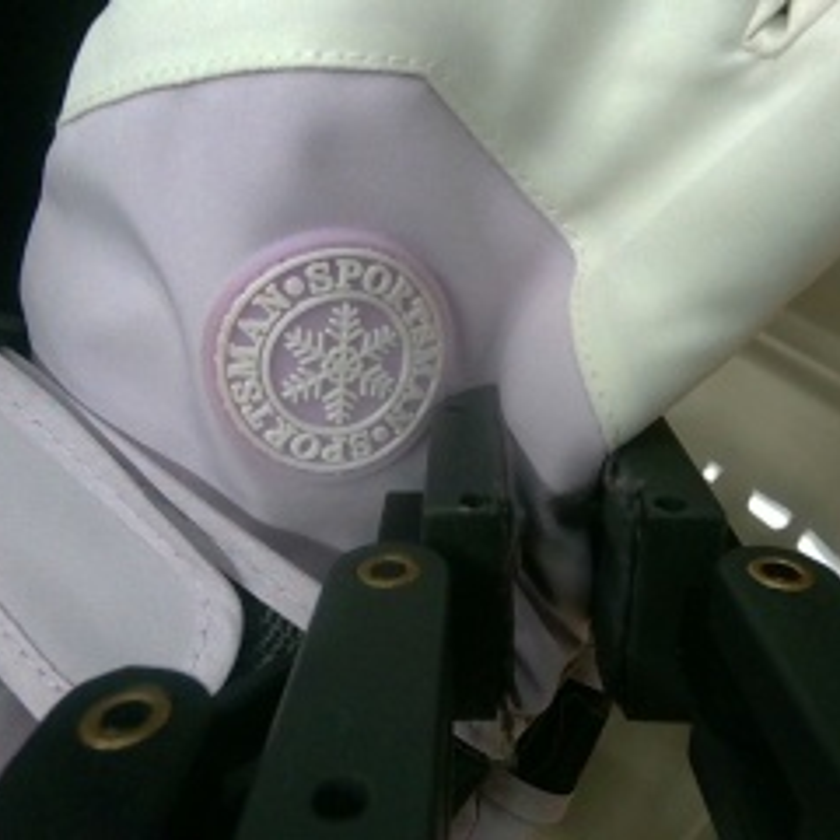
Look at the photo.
[request] 4 cm wide hole, the snowflake badge near (327, 337) pass or not
a. No
b. Yes
[reply] b
